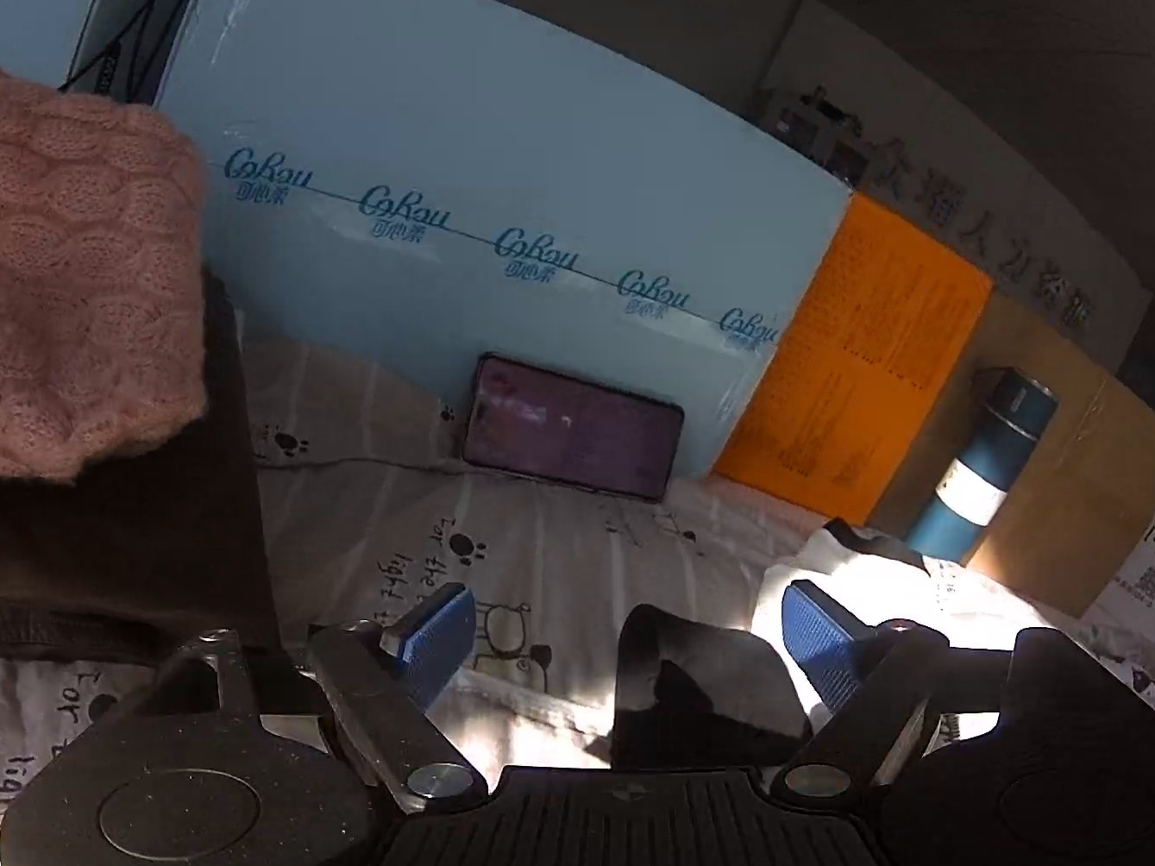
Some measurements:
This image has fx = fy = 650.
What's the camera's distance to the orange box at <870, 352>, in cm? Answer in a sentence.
The camera is separated from the orange box at <870, 352> by 55.1 cm.
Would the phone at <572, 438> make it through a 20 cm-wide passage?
yes
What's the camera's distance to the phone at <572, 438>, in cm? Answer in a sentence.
The estimated depth of the phone at <572, 438> from the camera is 43.4 cm.
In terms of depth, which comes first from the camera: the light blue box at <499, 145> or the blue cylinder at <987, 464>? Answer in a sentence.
Looking at the light blue box at <499, 145> and the blue cylinder at <987, 464>, the camera sits closer to the light blue box.
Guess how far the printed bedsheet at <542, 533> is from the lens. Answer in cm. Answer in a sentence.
From where the picture was taken, the printed bedsheet at <542, 533> is about 34.8 cm away.
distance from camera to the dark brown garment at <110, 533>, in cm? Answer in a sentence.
The estimated depth of the dark brown garment at <110, 533> from the camera is 15.6 cm.
